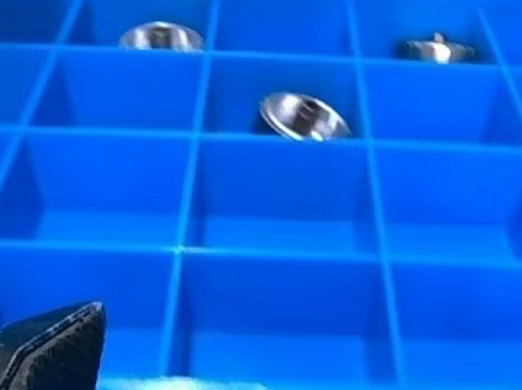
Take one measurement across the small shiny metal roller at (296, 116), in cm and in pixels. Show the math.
Physical size ≈ 2.8 cm
Edges: (261, 116), (341, 116)
Apparent size = 341 − 261 = 80 px
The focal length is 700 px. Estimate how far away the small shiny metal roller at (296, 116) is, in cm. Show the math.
Depth = focal length × physical size / apparent size = 700 × 2.8 / 80 = 24.5 cm
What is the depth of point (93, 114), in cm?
26.3
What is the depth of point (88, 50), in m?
0.250
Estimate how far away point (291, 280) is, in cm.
19.2
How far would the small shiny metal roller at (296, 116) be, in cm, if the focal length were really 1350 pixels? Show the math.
Depth = focal length × physical size / apparent size = 1350 × 2.8 / 80 = 47.2 cm
